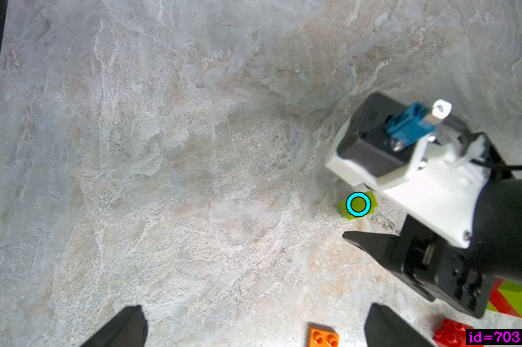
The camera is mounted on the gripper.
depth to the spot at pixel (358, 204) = 0.276 m
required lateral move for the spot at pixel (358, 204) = right
